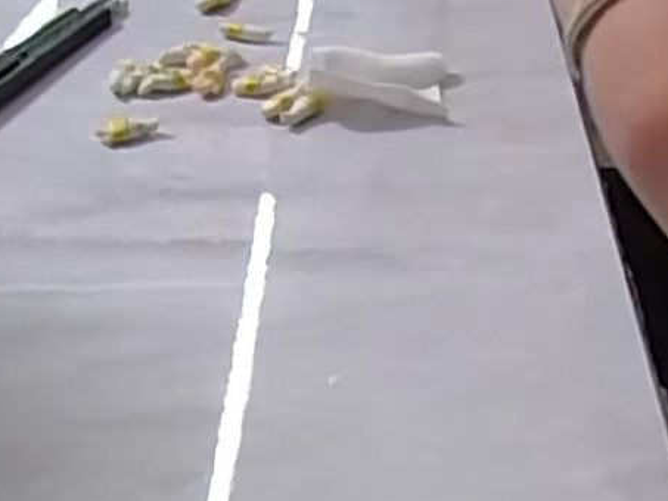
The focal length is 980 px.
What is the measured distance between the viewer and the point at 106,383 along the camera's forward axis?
242 mm

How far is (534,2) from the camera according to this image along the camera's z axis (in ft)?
1.391

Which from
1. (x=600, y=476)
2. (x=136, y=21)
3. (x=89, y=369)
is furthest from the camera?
(x=136, y=21)

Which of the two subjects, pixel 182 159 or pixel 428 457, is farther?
pixel 182 159

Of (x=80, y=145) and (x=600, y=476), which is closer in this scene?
(x=600, y=476)

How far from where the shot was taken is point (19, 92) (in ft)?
1.143

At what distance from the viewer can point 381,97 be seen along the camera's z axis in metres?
0.345

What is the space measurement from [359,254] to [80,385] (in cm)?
9.0

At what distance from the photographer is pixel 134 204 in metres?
0.305

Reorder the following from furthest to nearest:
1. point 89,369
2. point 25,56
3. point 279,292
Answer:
point 25,56
point 279,292
point 89,369

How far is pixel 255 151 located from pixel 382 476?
14.2 centimetres

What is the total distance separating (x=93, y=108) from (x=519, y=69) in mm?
157

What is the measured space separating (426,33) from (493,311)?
162 millimetres

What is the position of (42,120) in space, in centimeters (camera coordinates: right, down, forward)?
(-10.1, -4.5, 34.2)

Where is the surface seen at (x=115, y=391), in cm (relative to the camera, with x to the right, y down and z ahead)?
(-5.5, 3.5, 24.0)

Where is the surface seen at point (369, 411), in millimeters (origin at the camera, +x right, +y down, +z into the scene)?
(9, 40, 238)

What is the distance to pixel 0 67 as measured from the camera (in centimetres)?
35.1

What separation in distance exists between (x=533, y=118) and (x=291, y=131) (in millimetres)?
84

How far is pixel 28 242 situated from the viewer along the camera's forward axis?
0.288m

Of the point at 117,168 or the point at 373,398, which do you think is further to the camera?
the point at 117,168

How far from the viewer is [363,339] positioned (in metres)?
0.259

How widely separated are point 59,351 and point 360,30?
7.84 inches

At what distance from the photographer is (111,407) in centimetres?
23.6
